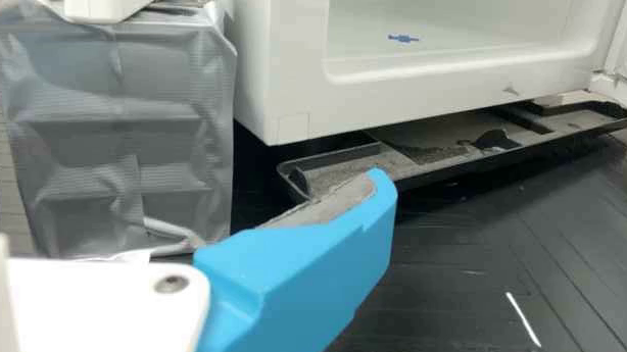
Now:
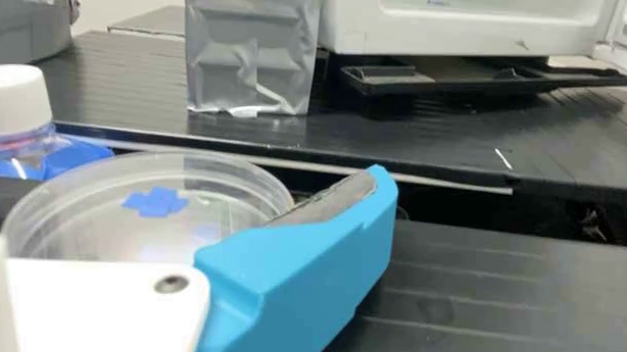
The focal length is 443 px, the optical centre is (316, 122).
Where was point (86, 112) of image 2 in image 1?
out of view
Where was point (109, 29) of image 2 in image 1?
out of view
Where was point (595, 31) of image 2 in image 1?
[592, 58]
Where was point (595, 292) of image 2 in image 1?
out of view
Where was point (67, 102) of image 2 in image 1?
out of view
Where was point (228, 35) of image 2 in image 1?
[86, 154]
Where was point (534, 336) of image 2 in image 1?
out of view
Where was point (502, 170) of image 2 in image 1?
out of view
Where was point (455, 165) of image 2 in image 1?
out of view
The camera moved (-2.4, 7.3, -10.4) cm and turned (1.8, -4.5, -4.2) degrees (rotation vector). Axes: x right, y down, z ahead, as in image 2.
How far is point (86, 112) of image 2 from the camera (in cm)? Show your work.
Match in image 1: out of view, so can't triangulate
Depth: about 29.7 cm
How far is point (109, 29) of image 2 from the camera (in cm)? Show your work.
Match in image 1: out of view, so can't triangulate
Depth: about 55.9 cm
